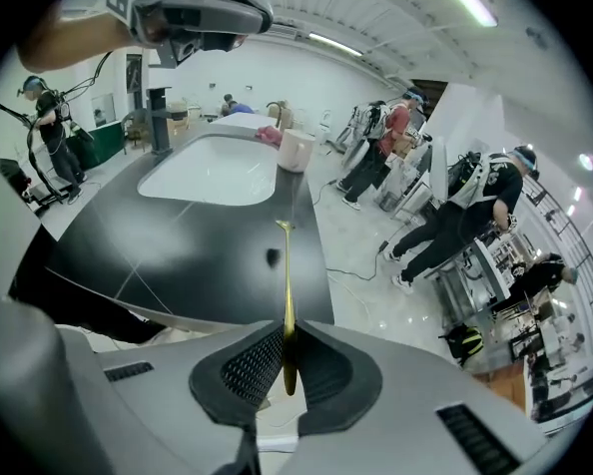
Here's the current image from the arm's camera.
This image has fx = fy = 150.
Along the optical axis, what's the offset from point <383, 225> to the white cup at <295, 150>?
-1.64 m
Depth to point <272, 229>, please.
0.23 m
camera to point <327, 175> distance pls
2.51 m
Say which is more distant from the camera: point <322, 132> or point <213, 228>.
point <322, 132>
